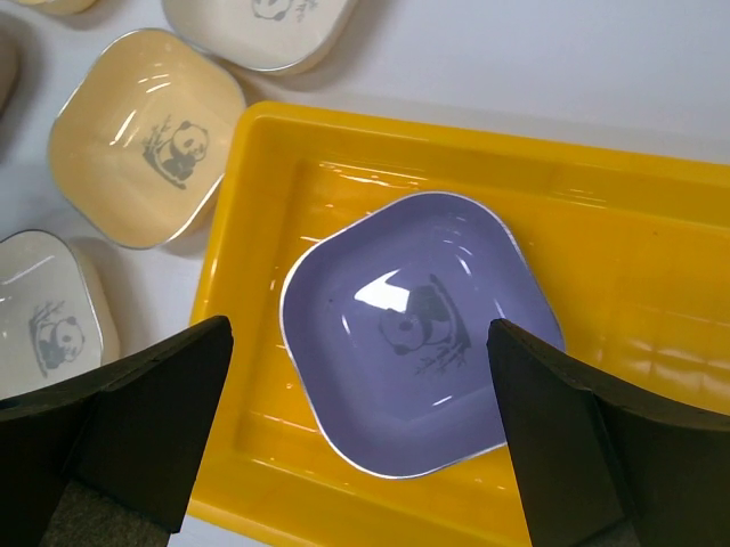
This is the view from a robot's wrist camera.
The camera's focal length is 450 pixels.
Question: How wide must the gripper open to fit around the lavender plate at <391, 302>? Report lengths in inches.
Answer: 5.6 in

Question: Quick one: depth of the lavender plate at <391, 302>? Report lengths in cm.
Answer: 29.2 cm

